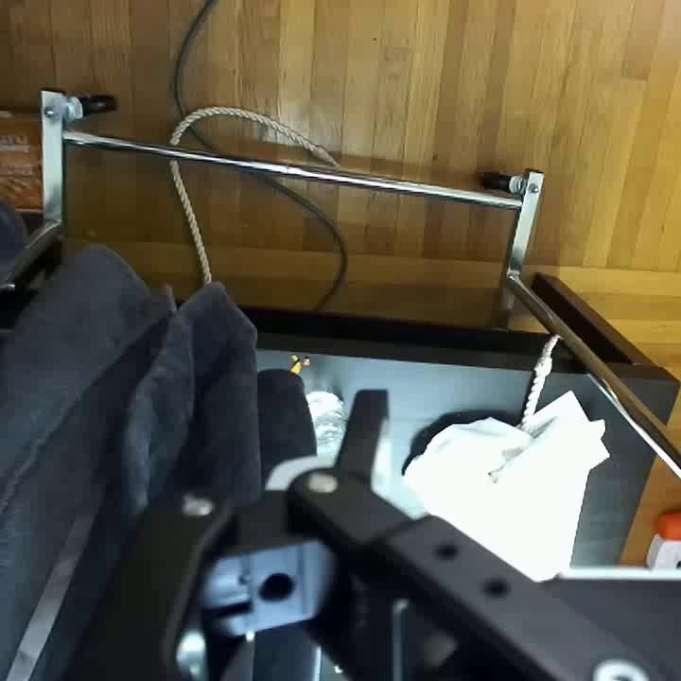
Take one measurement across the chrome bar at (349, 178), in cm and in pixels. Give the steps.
Physical span ≈ 68.9 cm
Endpoints: (64, 137), (522, 204)
Span in pixels = sqrt((522 - 64)^2 + (204 - 137)^2) = 463 px
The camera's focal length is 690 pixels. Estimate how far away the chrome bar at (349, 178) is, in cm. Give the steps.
Depth = focal length * physical span / span in pixels = 690 * 68.9 / 463 = 102.7 cm
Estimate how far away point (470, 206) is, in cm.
126.6
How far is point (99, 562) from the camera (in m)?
0.36
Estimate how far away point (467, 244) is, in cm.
128.5
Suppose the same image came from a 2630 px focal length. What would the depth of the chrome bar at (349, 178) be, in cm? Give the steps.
Depth = focal length * physical span / span in pixels = 2630 * 68.9 / 463 = 391.4 cm
